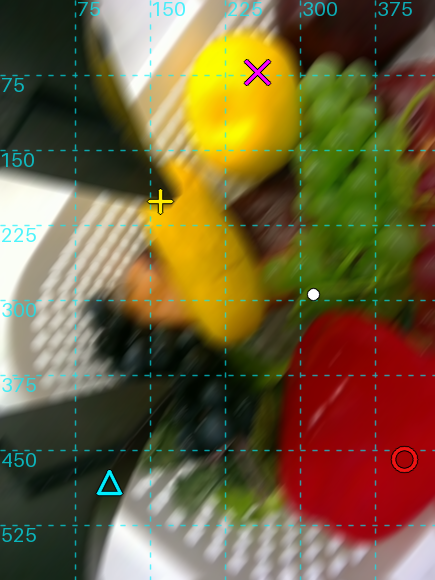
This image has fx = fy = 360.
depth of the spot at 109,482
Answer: roughly 7.8 cm
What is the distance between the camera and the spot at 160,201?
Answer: roughly 15.0 cm
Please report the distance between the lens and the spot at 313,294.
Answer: roughly 17.6 cm
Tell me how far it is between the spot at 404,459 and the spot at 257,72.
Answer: roughly 18.6 cm
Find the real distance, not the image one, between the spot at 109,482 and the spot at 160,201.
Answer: roughly 10.9 cm
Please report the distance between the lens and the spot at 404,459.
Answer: roughly 12.7 cm
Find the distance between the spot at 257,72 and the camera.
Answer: roughly 17.8 cm
